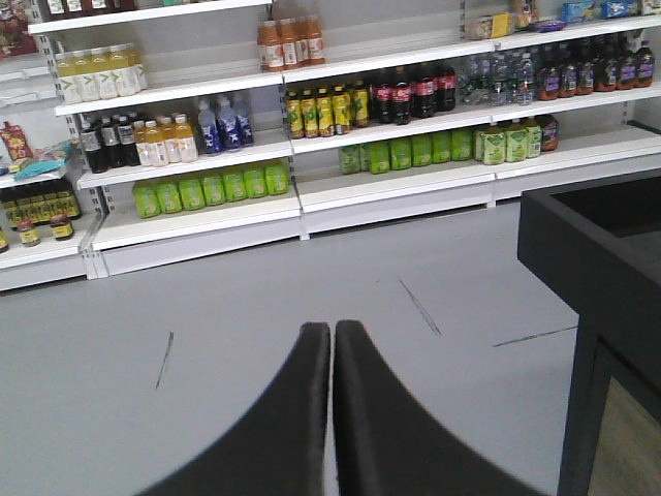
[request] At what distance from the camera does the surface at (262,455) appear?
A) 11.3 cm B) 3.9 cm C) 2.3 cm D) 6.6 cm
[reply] D
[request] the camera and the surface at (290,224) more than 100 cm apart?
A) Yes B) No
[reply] A
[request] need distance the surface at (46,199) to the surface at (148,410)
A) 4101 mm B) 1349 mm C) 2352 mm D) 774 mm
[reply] B
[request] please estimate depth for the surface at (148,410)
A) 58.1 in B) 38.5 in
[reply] A
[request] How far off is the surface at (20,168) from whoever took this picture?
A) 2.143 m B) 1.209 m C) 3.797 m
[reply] A
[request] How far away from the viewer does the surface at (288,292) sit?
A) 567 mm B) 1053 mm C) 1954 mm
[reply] C
